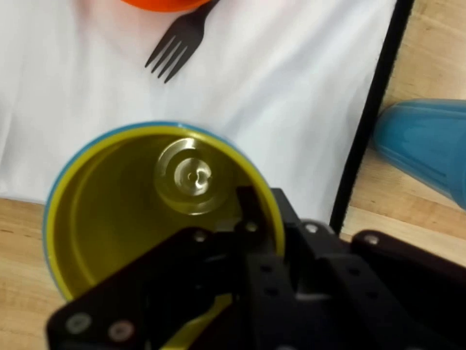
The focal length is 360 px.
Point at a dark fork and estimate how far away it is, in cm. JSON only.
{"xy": [181, 39], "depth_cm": 27.1}
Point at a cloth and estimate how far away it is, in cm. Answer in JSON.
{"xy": [35, 80], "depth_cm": 27.5}
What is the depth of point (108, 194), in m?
0.193
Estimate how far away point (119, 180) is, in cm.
20.2
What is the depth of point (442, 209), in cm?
32.6
